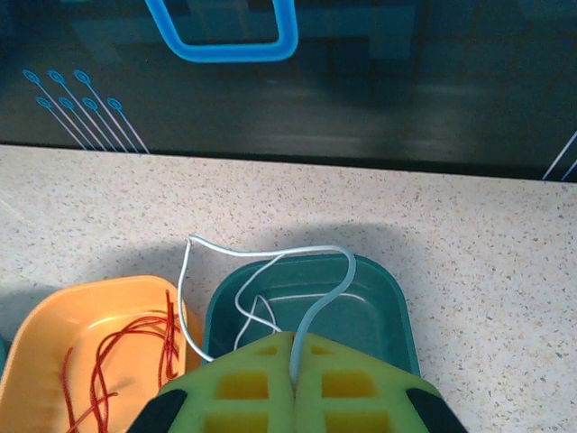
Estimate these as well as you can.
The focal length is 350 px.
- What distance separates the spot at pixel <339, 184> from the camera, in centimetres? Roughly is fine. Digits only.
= 42
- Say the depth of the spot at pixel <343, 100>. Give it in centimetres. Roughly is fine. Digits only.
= 36
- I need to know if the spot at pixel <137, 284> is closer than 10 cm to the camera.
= no
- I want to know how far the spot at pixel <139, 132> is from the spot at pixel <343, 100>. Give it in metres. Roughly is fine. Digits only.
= 0.28
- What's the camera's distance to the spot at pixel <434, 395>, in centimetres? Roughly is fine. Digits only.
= 6
